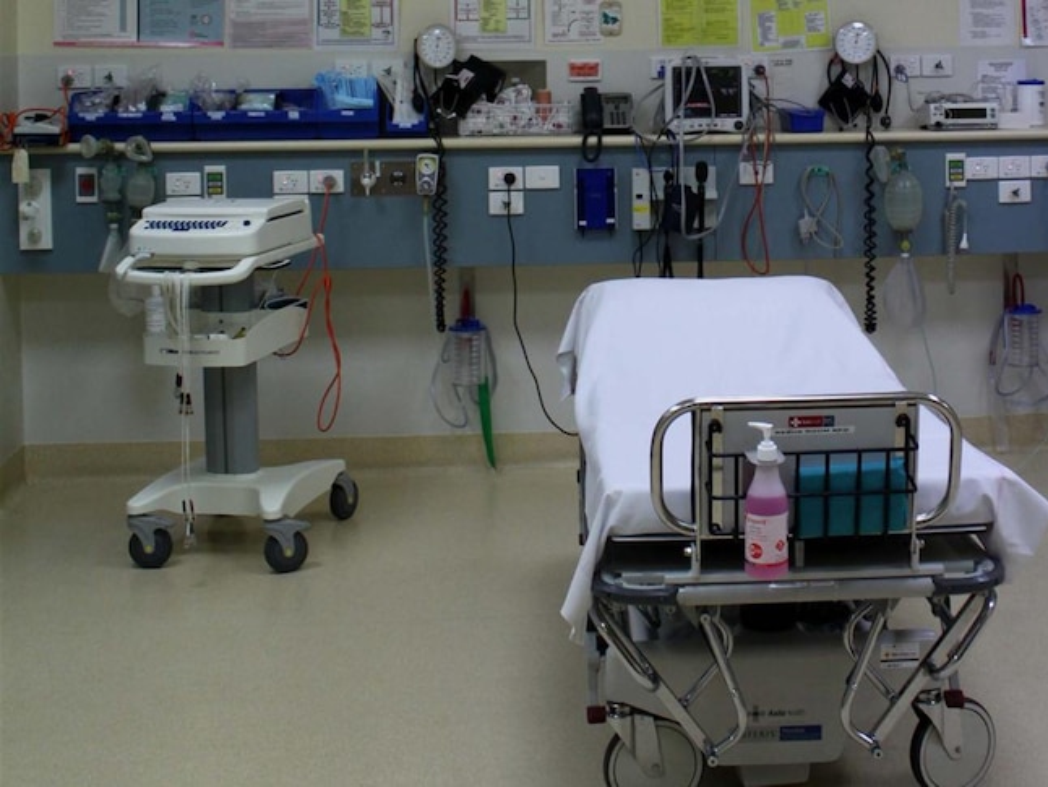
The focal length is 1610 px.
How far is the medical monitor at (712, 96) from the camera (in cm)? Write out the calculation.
Edges: (664, 95), (749, 95)
Real span ≈ 28.2 cm
Span in pixels = 749 - 664 = 85 px
Distance from the camera = focal length × real span / span in pixels = 1610 × 28.2 / 85 = 534.1 cm
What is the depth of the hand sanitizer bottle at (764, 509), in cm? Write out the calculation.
Edges: (767, 423), (767, 578)
Real span ≈ 24.9 cm
Span in pixels = 578 - 423 = 155 px
Distance from the camera = focal length × real span / span in pixels = 1610 × 24.9 / 155 = 258.6 cm
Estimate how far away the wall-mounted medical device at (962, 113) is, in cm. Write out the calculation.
Edges: (927, 115), (999, 114)
Real span ≈ 24.0 cm
Span in pixels = √((999 - 927)² + (115 - 114)²) = 72 px
Distance from the camera = focal length × real span / span in pixels = 1610 × 24.0 / 72 = 536.7 cm
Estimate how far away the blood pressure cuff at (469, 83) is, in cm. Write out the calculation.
Edges: (486, 60), (447, 118)
Real span ≈ 23.1 cm
Span in pixels = √((486 - 447)² + (118 - 60)²) = 70 px
Distance from the camera = focal length × real span / span in pixels = 1610 × 23.1 / 70 = 531.3 cm
